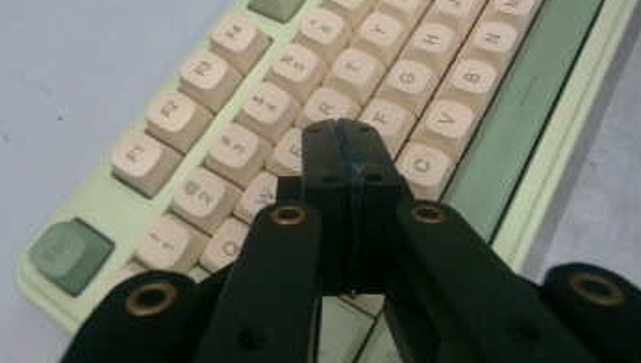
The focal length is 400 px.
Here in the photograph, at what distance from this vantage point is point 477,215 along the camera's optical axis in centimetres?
11.9

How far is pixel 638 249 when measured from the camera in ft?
0.444

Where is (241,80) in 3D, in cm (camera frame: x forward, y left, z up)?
(15.0, 3.0, 3.8)

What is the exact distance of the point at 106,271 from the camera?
0.127m

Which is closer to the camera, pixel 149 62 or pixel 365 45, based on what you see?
pixel 365 45

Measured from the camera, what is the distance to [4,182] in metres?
0.183

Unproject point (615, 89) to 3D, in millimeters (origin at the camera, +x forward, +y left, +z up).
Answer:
(160, -117, 36)

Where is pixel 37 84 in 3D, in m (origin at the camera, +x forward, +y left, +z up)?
(0.206, 0.148, 0.051)

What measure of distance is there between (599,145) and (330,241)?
12.5 cm

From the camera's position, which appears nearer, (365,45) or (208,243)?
(208,243)

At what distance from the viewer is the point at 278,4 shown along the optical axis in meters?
0.155

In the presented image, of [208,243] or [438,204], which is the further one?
[208,243]

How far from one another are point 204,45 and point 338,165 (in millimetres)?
98

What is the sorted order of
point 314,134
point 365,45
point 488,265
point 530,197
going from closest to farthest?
point 488,265 → point 314,134 → point 530,197 → point 365,45

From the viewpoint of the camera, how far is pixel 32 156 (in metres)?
0.187

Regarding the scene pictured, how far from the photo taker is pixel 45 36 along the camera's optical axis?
0.221 meters

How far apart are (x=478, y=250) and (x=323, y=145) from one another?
0.151 feet

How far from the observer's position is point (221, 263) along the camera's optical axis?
12.0 cm

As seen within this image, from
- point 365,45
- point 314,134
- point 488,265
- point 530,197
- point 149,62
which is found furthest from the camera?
point 149,62

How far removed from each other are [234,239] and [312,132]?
0.139 feet

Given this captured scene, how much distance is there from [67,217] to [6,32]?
0.163 meters

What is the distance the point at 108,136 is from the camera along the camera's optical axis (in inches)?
7.32

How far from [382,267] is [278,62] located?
87mm
